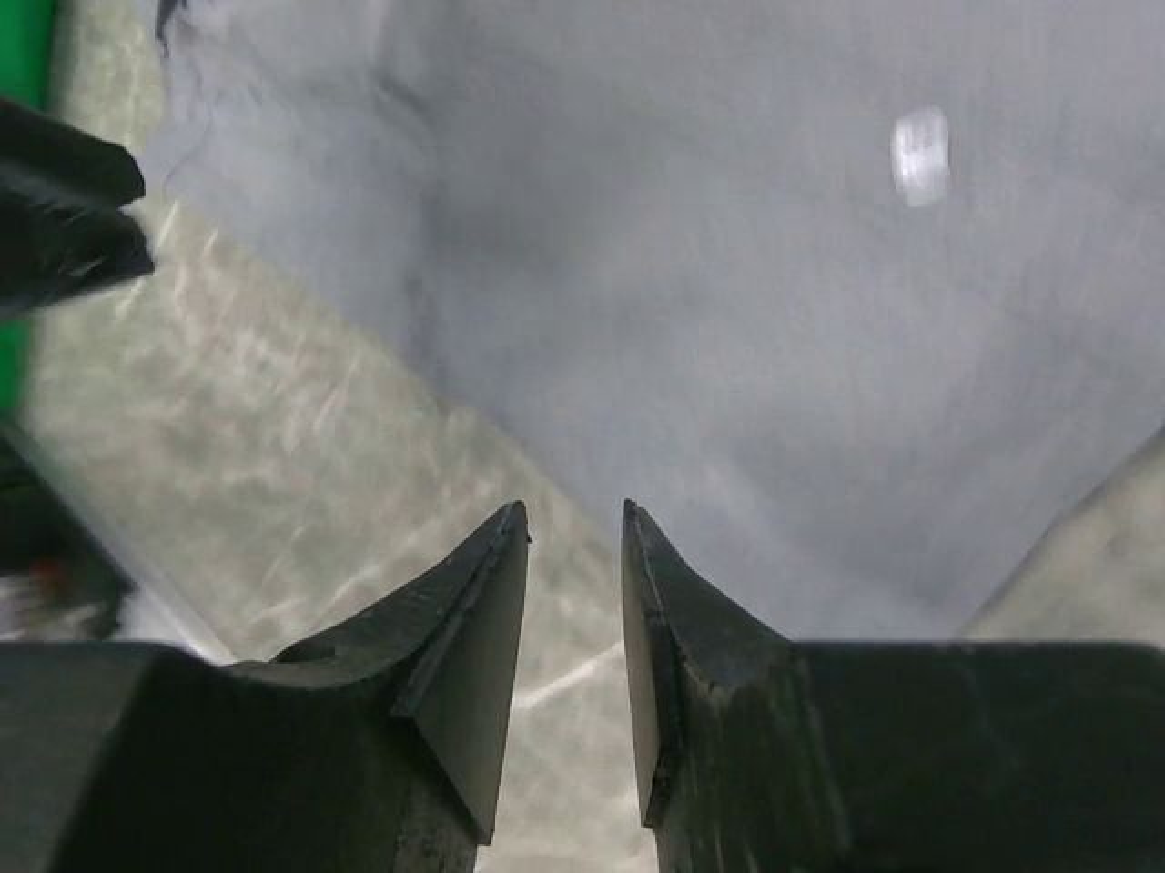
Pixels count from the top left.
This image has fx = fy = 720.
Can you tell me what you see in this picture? I see a grey cloth with a small whitish patch on it, spread over a pale mottled surface, with my dark gripper jaws at the bottom, another dark gripper-like tip at the left, and something green at the left edge.
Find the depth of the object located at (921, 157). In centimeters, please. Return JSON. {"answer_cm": 19.0}
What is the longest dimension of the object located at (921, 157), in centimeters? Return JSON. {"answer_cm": 2.5}
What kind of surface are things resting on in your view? They're on a pale, greenish-beige surface with a mottled, streaky look.
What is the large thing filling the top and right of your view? A grey cloth
